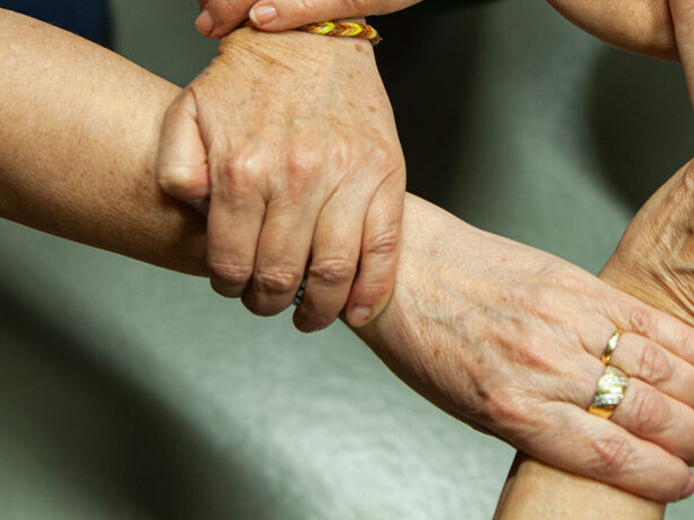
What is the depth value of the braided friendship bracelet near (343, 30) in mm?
595 mm
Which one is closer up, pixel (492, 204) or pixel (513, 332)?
pixel (513, 332)
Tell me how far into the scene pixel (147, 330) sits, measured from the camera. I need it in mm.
727 mm
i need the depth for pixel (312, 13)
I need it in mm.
581 mm
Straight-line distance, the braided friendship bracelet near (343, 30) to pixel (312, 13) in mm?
19 mm
